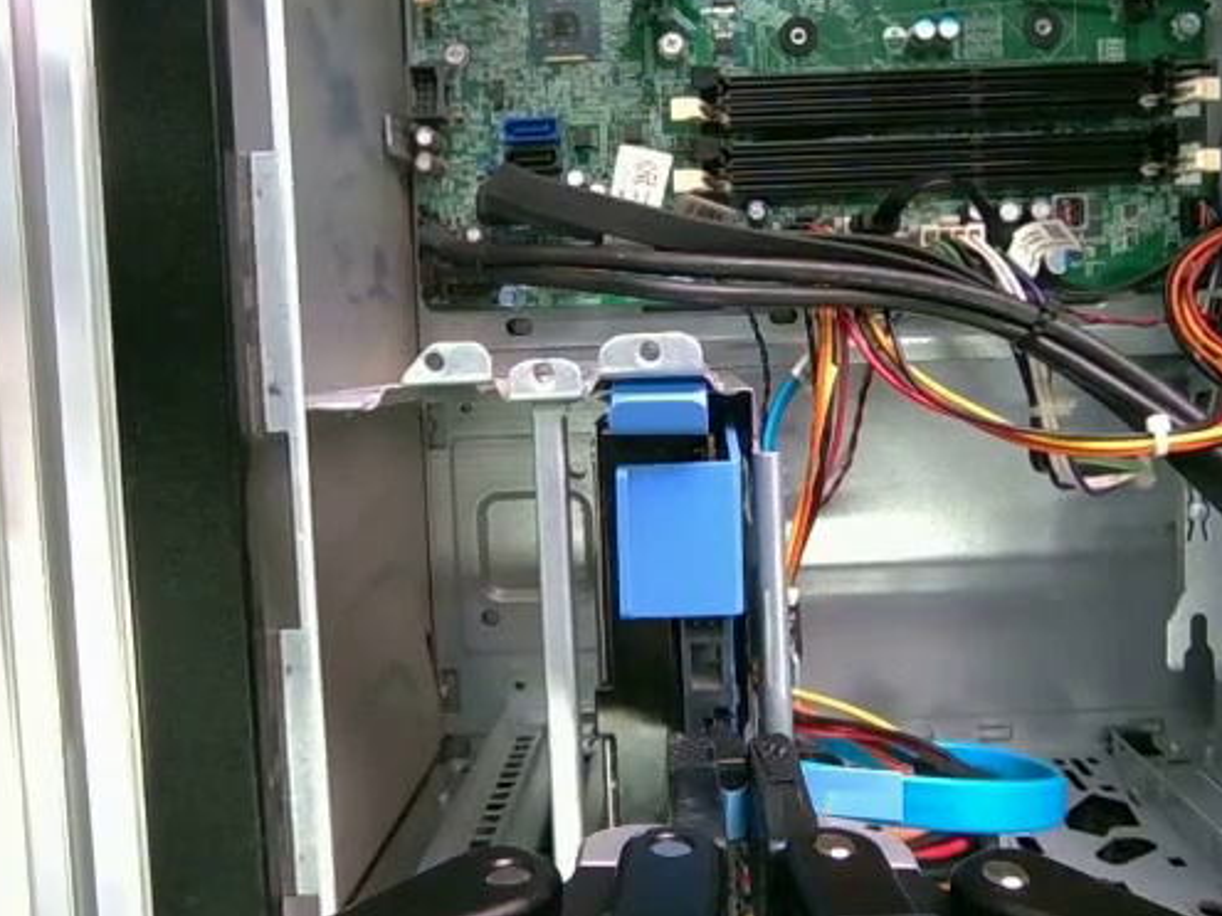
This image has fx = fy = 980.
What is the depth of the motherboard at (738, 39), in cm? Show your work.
Real size ~ 24.5 cm
Edges: (408, 39), (1208, 39)
Apparent size = 1208 - 408 = 800 px
Distance = focal length * real size / apparent size = 980 * 24.5 / 800 = 30.0 cm
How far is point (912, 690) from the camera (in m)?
0.324
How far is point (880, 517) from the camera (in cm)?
32.2
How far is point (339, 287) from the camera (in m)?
0.246
